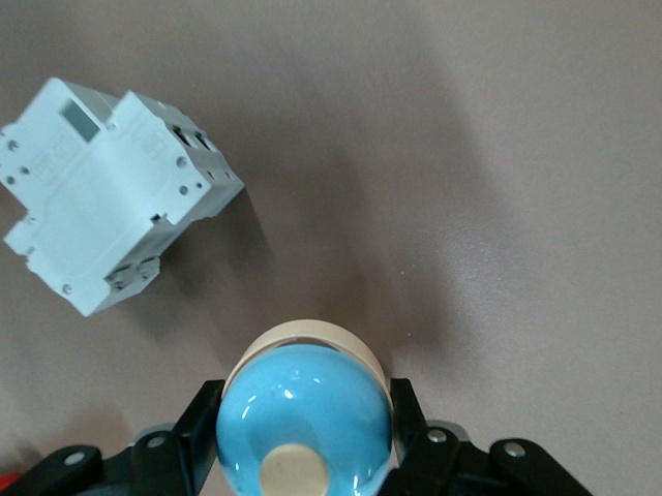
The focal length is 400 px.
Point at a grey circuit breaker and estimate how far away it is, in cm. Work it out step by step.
Position in the image: (102, 195)
Endpoints: (24, 257), (173, 107)
Size in pixels = sqrt((173 - 24)^2 + (257 - 107)^2) = 211 px
True size: about 7.9 cm
Distance from the camera = focal length * true size / size in pixels = 400 * 7.9 / 211 = 15.0 cm
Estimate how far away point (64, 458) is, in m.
0.101
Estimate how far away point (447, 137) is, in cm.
15.7
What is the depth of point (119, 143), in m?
0.137
